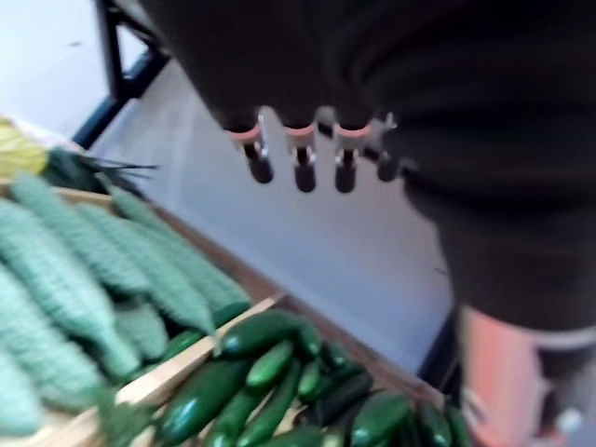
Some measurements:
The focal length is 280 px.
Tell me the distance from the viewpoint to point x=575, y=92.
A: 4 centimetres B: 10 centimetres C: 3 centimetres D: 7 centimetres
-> A
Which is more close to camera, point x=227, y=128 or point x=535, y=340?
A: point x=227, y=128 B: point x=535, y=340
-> B
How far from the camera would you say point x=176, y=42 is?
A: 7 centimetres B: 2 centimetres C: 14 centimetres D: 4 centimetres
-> A
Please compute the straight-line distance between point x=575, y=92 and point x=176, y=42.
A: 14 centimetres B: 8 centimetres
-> B
